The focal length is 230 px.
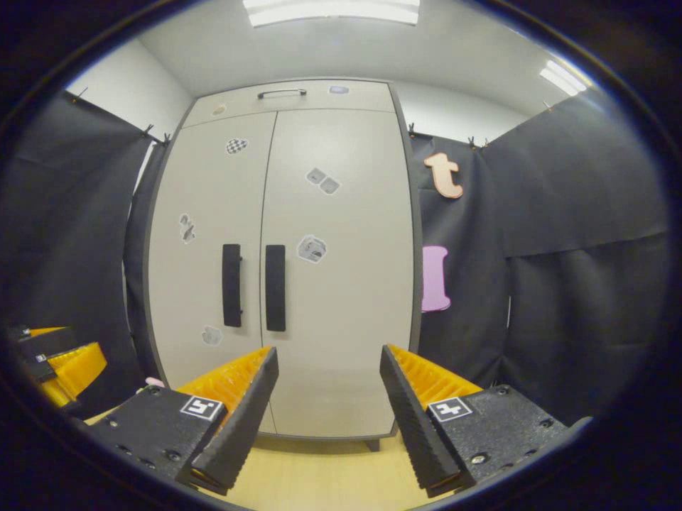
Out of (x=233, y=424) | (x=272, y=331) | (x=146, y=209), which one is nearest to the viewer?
(x=233, y=424)

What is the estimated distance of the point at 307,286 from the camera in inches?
14.17

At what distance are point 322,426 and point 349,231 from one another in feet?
1.495

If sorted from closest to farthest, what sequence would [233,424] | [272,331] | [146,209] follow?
[233,424] → [272,331] → [146,209]

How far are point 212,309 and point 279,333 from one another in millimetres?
132

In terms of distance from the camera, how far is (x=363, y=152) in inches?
15.21

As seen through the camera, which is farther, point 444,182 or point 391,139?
point 444,182

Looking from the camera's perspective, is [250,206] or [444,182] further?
[444,182]

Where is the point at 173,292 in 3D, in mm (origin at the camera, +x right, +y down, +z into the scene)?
(-318, 78, 346)

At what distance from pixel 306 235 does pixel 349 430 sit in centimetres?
47.4

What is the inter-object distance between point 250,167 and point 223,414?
42.7 cm

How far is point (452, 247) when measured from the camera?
92.6 cm

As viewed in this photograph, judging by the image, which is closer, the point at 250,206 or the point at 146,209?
the point at 250,206

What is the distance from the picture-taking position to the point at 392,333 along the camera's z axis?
36.2 cm

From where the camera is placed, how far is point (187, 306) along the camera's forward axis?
0.347 m

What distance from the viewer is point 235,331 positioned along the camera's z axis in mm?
350

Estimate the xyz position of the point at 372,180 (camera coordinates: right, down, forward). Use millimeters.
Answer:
(57, -149, 380)

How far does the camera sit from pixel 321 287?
14.21 inches

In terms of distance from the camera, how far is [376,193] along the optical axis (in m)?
0.377

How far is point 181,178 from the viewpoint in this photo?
0.363m

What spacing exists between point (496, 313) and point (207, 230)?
1.205 metres

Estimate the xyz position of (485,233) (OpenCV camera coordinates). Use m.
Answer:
(0.694, -0.125, 0.934)

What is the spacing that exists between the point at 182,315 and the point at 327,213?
34.8 centimetres
